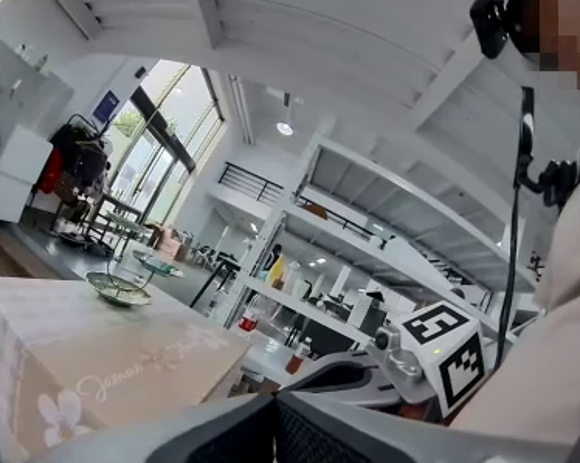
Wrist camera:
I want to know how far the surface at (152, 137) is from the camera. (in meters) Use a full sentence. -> The depth of the surface at (152, 137) is 4.61 m.
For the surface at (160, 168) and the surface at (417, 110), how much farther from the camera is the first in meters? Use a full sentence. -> Compared with the surface at (417, 110), the surface at (160, 168) is farther from the lens by 3.51 m.
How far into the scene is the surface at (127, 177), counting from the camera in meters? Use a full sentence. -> As far as I can tell, the surface at (127, 177) is 4.34 m from the camera.
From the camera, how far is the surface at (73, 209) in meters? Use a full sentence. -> Measured from the camera, the surface at (73, 209) is 2.80 m away.
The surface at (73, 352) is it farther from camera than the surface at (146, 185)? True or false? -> False.
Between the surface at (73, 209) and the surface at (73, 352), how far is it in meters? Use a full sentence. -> A straight line from the surface at (73, 352) to the surface at (73, 209) would be 3.81 m long.
